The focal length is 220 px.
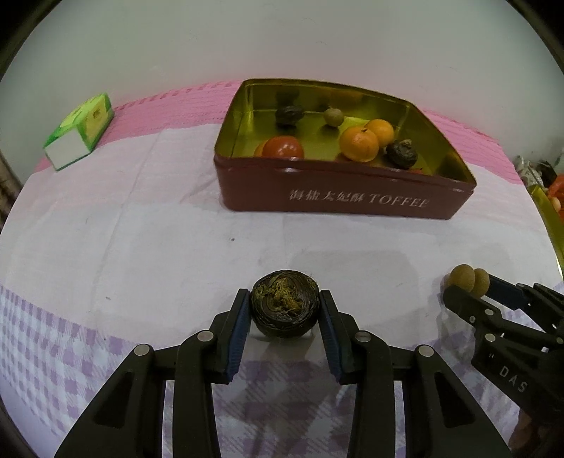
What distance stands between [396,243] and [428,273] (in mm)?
38

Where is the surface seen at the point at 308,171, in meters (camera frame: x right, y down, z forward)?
(0.016, -0.042, 0.132)

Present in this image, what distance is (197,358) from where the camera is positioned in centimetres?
6.3

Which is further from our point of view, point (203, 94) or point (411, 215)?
point (203, 94)

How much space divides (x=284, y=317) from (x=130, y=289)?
0.374 ft

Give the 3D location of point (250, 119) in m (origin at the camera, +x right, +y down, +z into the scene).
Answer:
(-0.041, -0.148, 0.242)

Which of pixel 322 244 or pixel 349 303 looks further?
pixel 322 244

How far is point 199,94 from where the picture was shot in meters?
0.284

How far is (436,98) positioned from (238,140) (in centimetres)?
42.4

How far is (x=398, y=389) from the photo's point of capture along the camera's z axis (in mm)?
101

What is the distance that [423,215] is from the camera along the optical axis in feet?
0.561

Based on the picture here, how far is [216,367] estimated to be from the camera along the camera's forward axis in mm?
64

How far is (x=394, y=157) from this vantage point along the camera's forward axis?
203mm

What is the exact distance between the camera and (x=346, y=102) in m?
0.241

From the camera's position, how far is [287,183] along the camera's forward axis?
0.142m

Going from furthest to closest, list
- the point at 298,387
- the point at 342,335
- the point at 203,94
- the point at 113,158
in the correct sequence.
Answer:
the point at 203,94 → the point at 113,158 → the point at 298,387 → the point at 342,335

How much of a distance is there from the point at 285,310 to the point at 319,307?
1.9 cm
